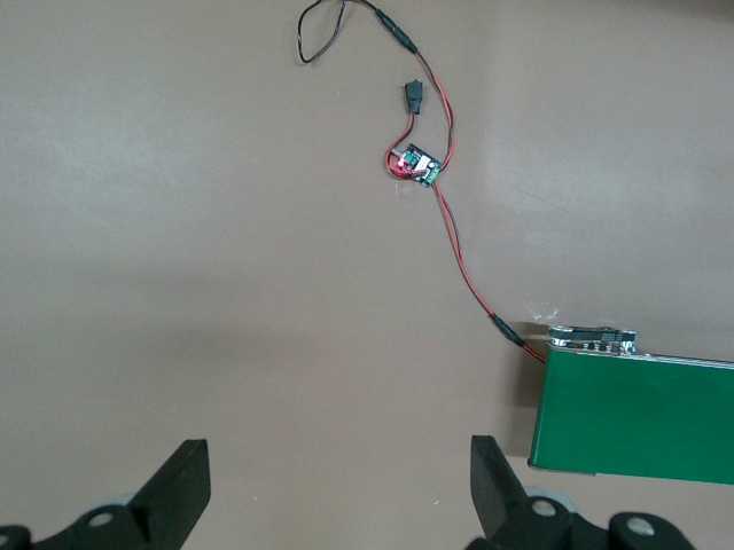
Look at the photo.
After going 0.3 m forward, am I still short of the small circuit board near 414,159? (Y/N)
Y
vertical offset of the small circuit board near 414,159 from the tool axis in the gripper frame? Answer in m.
The gripper should go 0.177 m up.
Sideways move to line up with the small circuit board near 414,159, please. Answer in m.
0.064 m to the right or so.
